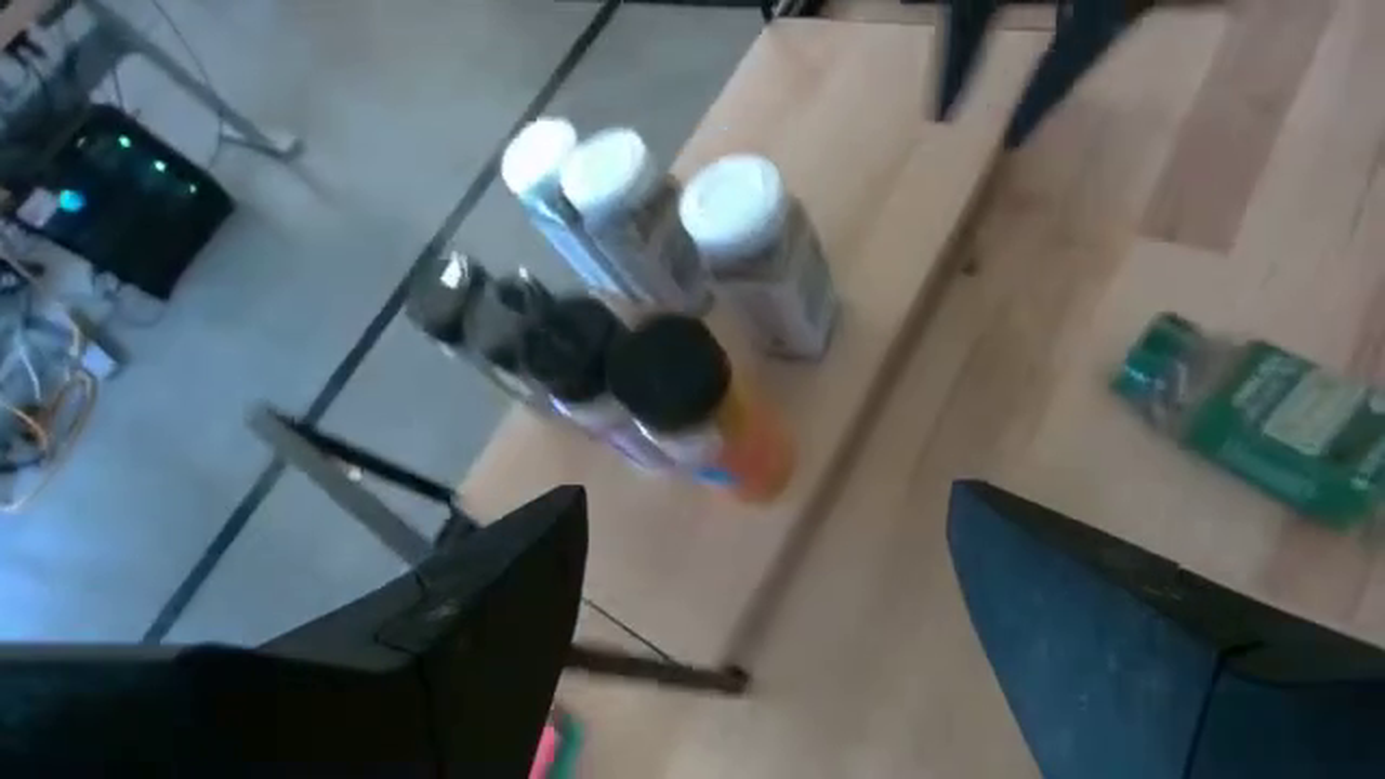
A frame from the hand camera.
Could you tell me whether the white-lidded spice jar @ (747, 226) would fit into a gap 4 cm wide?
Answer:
Nope
